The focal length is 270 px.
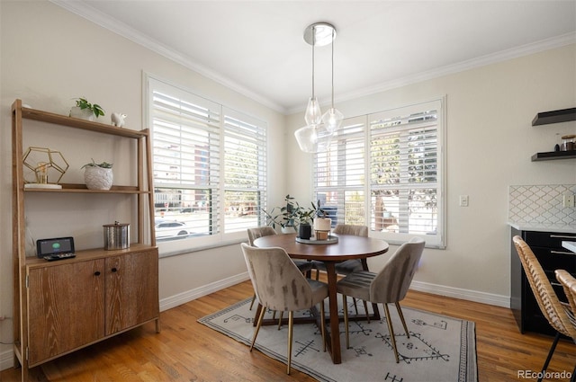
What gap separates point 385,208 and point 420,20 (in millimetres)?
2132

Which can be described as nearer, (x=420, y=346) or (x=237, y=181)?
(x=420, y=346)

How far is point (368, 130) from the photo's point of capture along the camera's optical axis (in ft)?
12.2

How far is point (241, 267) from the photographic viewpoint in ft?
12.2

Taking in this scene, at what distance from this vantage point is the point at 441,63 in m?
3.04

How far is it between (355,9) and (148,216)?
2.62 meters

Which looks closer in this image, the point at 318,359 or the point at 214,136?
the point at 318,359

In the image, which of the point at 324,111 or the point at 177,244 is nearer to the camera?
the point at 177,244

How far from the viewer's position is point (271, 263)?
5.76 ft

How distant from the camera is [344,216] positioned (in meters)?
3.95

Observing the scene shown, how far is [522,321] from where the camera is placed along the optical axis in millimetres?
2254

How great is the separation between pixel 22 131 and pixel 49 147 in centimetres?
24

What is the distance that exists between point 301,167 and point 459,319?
2861 millimetres

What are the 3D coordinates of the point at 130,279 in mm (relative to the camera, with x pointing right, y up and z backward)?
(-1248, -697, -2100)

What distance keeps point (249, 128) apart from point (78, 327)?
9.57 ft

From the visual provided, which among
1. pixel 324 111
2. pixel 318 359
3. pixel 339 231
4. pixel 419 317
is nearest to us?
pixel 318 359

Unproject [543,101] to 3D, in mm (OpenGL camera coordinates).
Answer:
(2549, 899, -2654)

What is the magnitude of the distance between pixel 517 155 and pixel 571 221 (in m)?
0.77

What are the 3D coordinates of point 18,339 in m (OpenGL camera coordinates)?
(-1.86, -1.03, -1.83)

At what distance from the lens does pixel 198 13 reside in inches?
88.0

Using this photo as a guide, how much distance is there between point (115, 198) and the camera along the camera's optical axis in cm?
239

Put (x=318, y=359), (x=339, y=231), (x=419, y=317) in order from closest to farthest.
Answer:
(x=318, y=359), (x=419, y=317), (x=339, y=231)

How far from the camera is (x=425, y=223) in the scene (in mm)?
3285
